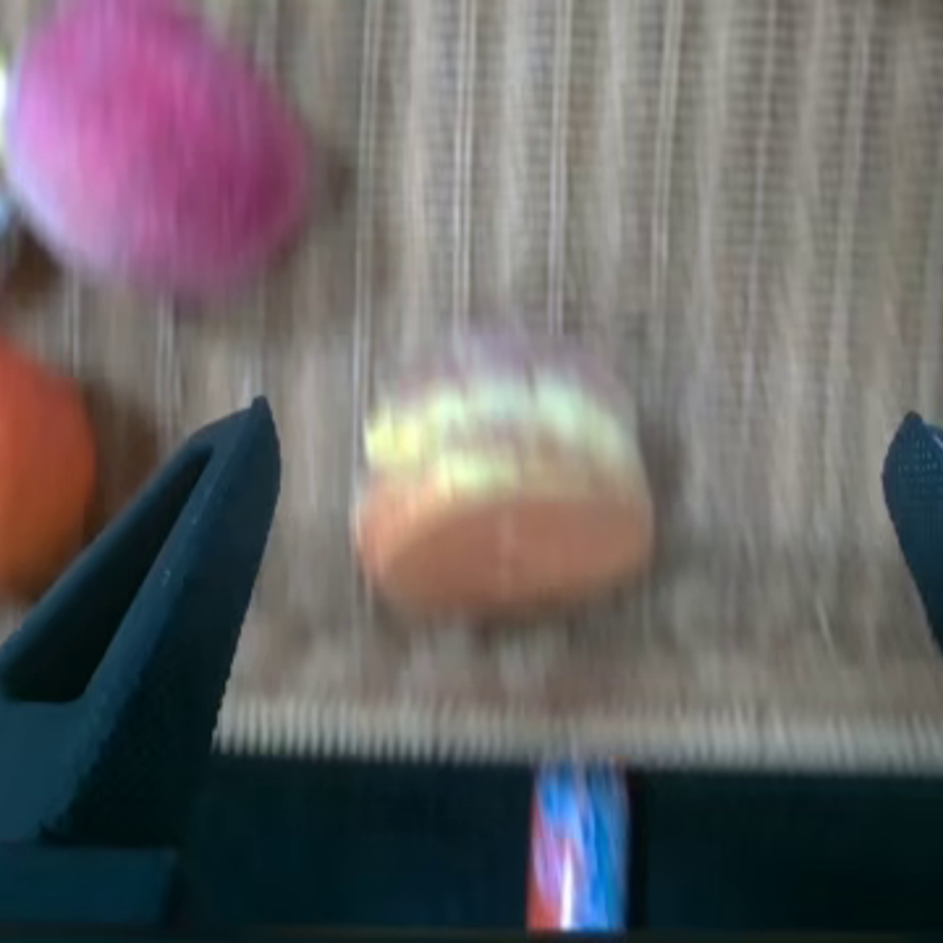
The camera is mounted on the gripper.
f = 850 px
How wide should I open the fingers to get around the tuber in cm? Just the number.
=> 6.8
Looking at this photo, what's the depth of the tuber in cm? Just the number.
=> 19.0
